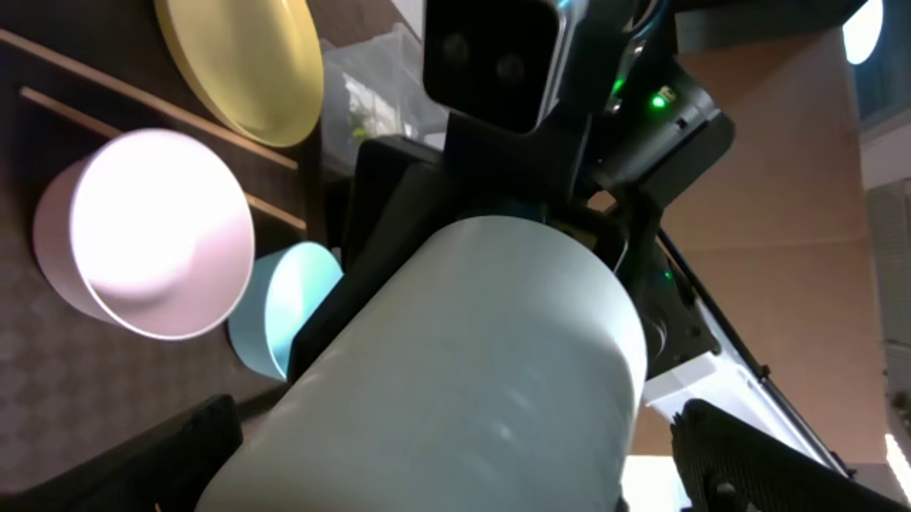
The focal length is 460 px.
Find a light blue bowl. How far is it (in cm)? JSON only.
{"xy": [295, 278], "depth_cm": 41.4}
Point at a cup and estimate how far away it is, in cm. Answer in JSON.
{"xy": [144, 226], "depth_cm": 29.1}
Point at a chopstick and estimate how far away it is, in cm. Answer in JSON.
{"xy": [64, 111], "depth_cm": 25.3}
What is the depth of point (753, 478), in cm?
7.1
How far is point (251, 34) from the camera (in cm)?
40.0
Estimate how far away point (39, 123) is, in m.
0.241
